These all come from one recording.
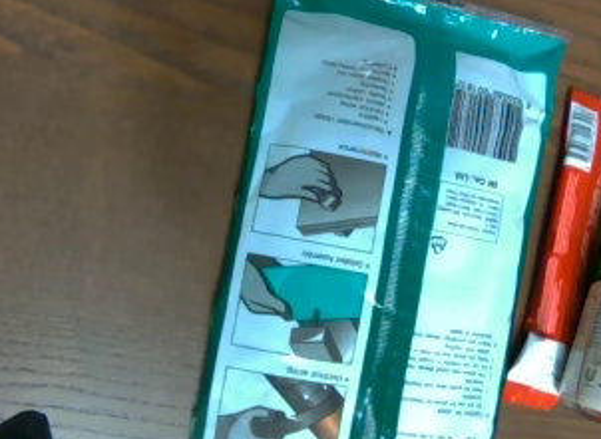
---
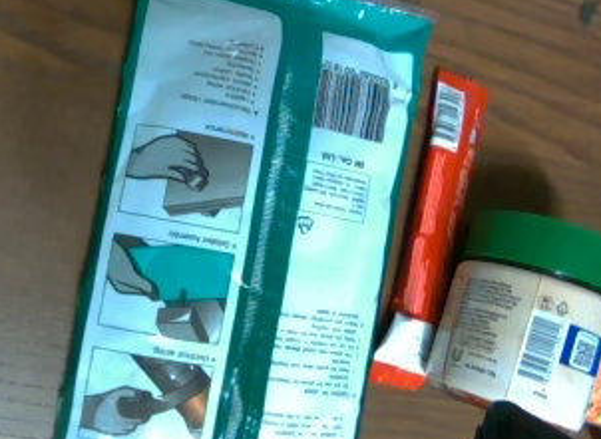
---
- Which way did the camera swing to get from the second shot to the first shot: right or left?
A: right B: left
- B
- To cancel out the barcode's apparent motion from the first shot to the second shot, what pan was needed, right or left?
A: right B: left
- B
